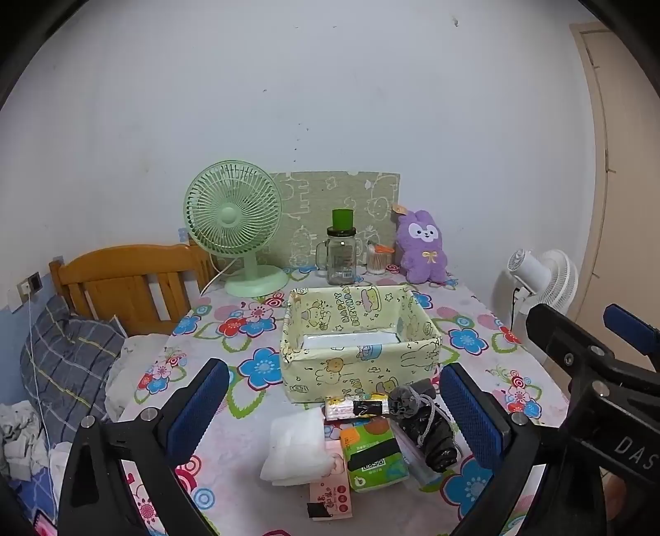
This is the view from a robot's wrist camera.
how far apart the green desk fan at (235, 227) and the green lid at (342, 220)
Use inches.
Roughly 9.9 inches.
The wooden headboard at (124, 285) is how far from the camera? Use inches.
Roughly 27.8 inches.
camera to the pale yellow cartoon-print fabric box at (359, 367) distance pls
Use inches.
Roughly 11.4 inches.
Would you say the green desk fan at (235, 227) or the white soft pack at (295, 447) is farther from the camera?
The green desk fan.
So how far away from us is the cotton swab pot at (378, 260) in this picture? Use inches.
Roughly 27.3 inches.
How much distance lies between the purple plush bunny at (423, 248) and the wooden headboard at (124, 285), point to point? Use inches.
Roughly 40.2 inches.
